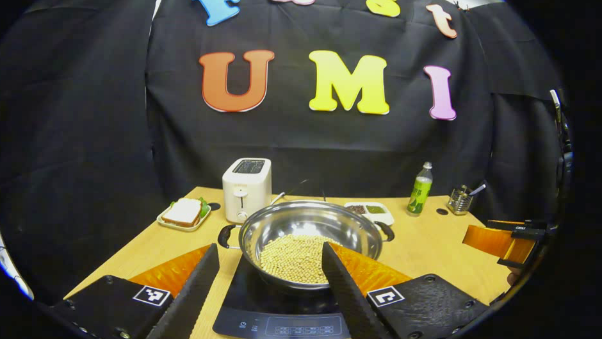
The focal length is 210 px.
1. Would you say the surface at x=138, y=126 is behind the pot at x=310, y=239, depth-wise, from the camera's view?
Yes
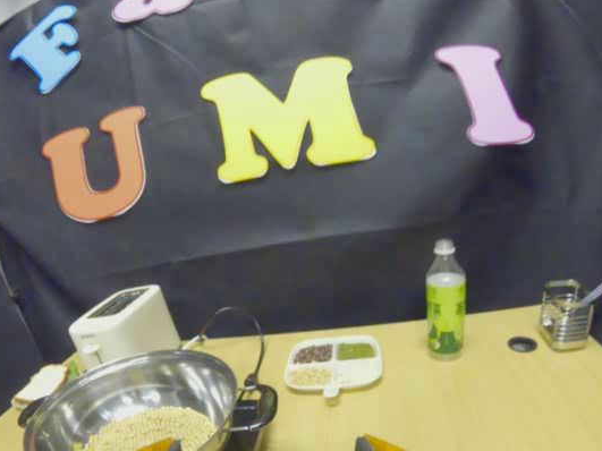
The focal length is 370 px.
2. Would you say the surface at x=531, y=416 is behind the green-labelled bottle at x=443, y=314, depth-wise, from the camera's view?
No
